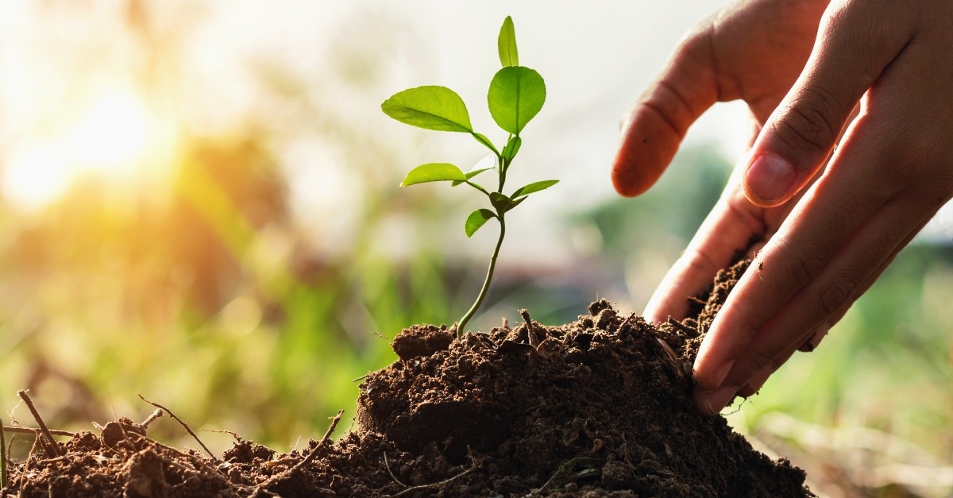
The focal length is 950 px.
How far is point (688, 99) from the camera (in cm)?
53.4
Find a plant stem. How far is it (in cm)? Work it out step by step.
Location: (487, 279)
Edge pixels: (457, 337), (502, 214)
Apparent size = sqrt((502 - 457)^2 + (337 - 214)^2) = 131 px
True size ≈ 5.4 cm
Depth = focal length * true size / apparent size = 950 * 5.4 / 131 = 39.2 cm
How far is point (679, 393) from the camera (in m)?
0.37
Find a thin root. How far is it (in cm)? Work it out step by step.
Location: (433, 484)
Edge pixels: (391, 497), (476, 469)
Apparent size = sqrt((476 - 391)^2 + (497 - 469)^2) = 89 px
True size ≈ 3.1 cm
Depth = focal length * true size / apparent size = 950 * 3.1 / 89 = 33.1 cm
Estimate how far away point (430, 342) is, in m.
0.39
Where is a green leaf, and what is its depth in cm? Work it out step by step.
Location: (429, 109)
Edge pixels: (380, 104), (468, 115)
Apparent size = sqrt((468 - 380)^2 + (115 - 104)^2) = 89 px
True size ≈ 3.5 cm
Depth = focal length * true size / apparent size = 950 * 3.5 / 89 = 37.4 cm
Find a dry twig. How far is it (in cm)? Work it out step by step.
Location: (308, 456)
Edge pixels: (259, 488), (343, 413)
Apparent size = sqrt((343 - 259)^2 + (488 - 413)^2) = 113 px
True size ≈ 3.9 cm
Depth = focal length * true size / apparent size = 950 * 3.9 / 113 = 32.8 cm
